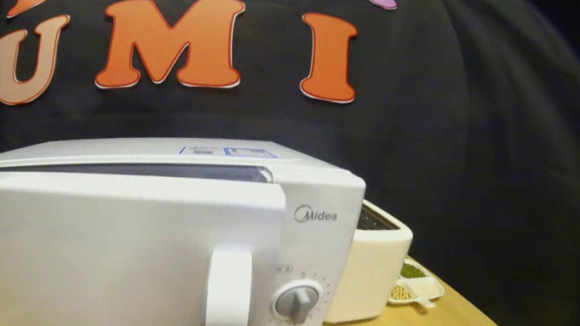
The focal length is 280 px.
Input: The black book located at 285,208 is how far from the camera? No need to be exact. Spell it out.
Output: not in view
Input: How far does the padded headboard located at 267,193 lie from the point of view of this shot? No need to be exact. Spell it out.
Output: not in view
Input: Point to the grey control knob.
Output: 297,300
